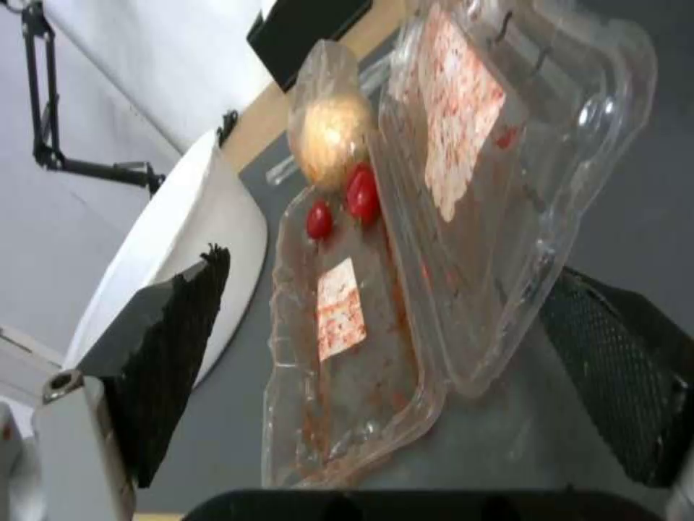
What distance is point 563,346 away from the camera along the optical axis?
4.05 inches

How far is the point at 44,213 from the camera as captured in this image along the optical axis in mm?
990

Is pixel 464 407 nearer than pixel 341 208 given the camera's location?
Yes

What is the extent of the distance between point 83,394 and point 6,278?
1.15 metres

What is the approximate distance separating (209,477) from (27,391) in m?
0.81

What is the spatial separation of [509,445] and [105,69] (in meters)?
1.05

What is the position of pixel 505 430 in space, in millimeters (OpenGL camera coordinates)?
(67, -55, -148)

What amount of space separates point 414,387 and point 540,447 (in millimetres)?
60

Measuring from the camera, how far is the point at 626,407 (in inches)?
3.17

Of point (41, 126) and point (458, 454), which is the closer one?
point (458, 454)

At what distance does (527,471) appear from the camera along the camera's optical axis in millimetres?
137

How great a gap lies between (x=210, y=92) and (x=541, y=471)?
906mm

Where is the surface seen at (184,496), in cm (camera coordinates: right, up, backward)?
(-12.8, -13.9, -27.2)

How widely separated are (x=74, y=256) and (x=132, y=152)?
0.31m

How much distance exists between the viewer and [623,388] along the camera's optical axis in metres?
0.08

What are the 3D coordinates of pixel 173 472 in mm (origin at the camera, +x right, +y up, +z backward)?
(-147, -135, -293)

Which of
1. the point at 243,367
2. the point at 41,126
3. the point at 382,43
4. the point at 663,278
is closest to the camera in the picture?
the point at 663,278

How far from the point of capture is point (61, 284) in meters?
0.97

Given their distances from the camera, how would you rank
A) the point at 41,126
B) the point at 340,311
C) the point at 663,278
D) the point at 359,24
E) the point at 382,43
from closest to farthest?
the point at 663,278, the point at 340,311, the point at 382,43, the point at 359,24, the point at 41,126

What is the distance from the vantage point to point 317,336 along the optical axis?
0.804 ft

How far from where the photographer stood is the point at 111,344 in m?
0.08

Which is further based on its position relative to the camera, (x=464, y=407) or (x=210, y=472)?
(x=210, y=472)

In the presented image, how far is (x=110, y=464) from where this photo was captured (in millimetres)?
60
